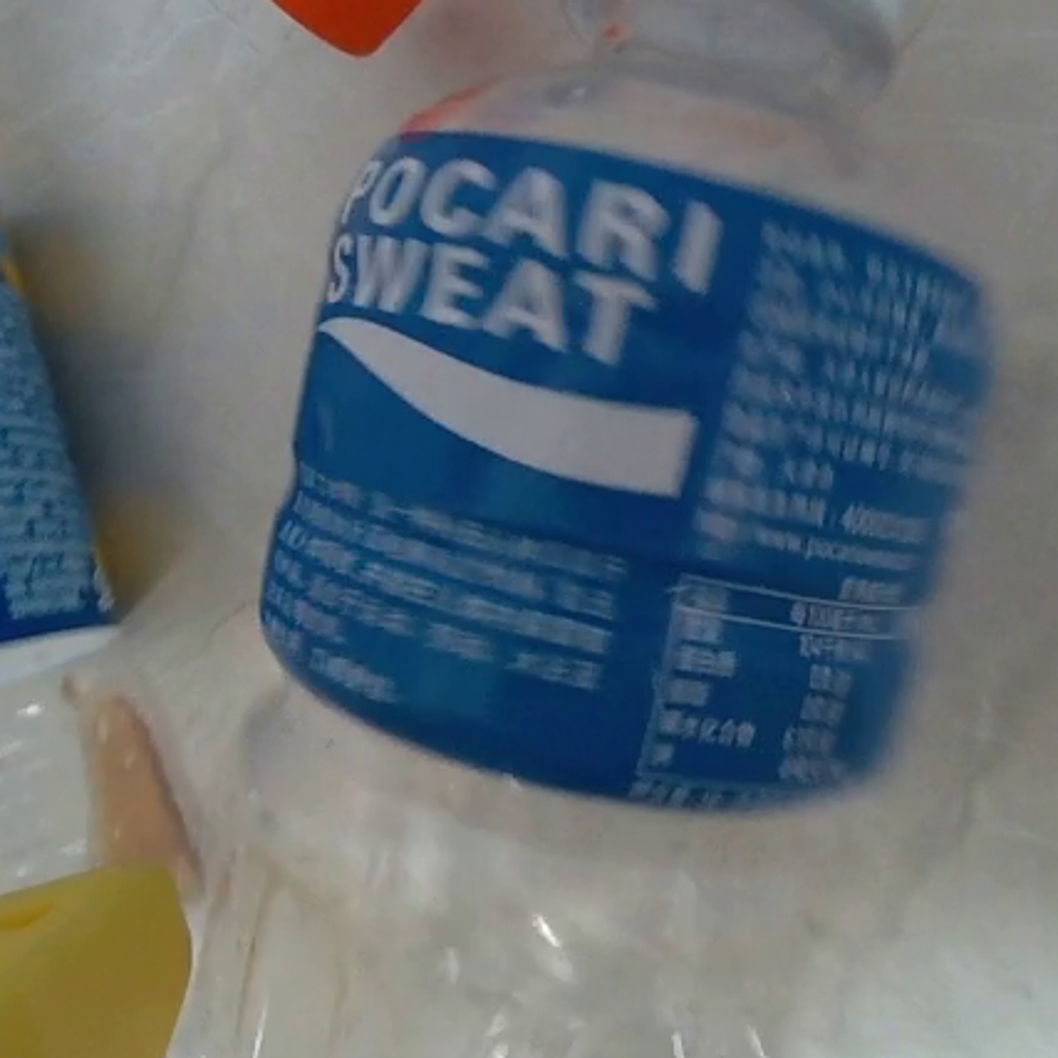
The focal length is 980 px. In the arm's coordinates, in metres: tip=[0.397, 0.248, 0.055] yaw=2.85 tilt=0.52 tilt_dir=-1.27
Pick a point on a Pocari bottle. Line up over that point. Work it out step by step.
Pocari bottle: at (620, 476)
Going straight down, the gripper lands at: (738, 790)
Error right in the image: about 0.006 m, ignoring height (the point only appears left of the landing spot because of the viewpoint)
Error up in the image: about 0.040 m
Image right, in the arm's axes = (cos(yaw), sin(yaw)) = (cos(2.85), sin(2.85)) = (-0.958, 0.287)
Image up, in the arm's axes = (-sin(yaw), cos(yaw)) = (-0.287, -0.958)
Move = error right * image right + error up * image up = 0.006 * (-0.958, 0.287) + 0.040 * (-0.287, -0.958) = (-0.017, -0.037) m
New position = tip + move = (0.397, 0.248) + (-0.017, -0.037) = (0.380, 0.211) m
Length of the move = sqrt((-0.017)^2 + (-0.037)^2) = 0.041 m
Lined up already (within 0.02 m)? 0.041 >= 0.02, so no
